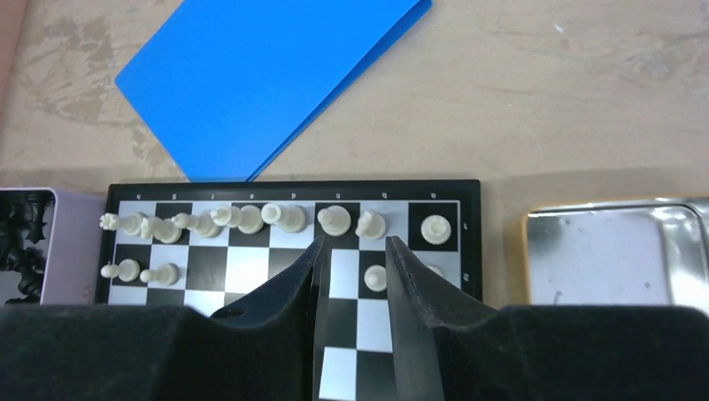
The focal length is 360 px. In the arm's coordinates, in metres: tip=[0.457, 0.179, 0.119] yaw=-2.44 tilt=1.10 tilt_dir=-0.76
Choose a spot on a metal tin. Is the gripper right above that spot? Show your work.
Metal tin: pixel (616, 251)
Going straight down, the gripper lands at: (391, 256)
Offset right in the image ≈ 0.141 m
Offset up in the image ≈ 0.003 m
Image right, in the arm's axes = (cos(yaw), sin(yaw)) = (cos(-2.44), sin(-2.44)) = (-0.764, -0.645)
Image up, in the arm's axes = (-sin(yaw), cos(yaw)) = (0.645, -0.764)
Move = offset right × image right + offset up × image up = 0.141 × (-0.764, -0.645) + 0.003 × (0.645, -0.764) = (-0.106, -0.093) m
New position = tip + move = (0.457, 0.179) + (-0.106, -0.093) = (0.351, 0.086) m
Distance to move = √((-0.106)² + (-0.093)²) = 0.141 m
Lined up (within 0.02 m)? 0.141 ≥ 0.02, so no
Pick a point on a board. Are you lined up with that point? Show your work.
Board: pixel (227, 263)
Going straight down, the gripper lands at: (391, 256)
Offset right in the image ≈ -0.113 m
Offset up in the image ≈ -0.004 m
Image right, in the arm's axes = (cos(yaw), sin(yaw)) = (cos(-2.44), sin(-2.44)) = (-0.764, -0.645)
Image up, in the arm's axes = (-sin(yaw), cos(yaw)) = (0.645, -0.764)
Move = offset right × image right + offset up × image up = -0.113 × (-0.764, -0.645) + (-0.004) × (0.645, -0.764) = (0.084, 0.076) m
New position = tip + move = (0.457, 0.179) + (0.084, 0.076) = (0.541, 0.255) m
Distance to move = √(0.084² + 0.076²) = 0.113 m
Lined up (within 0.02 m)? 0.113 ≥ 0.02, so no
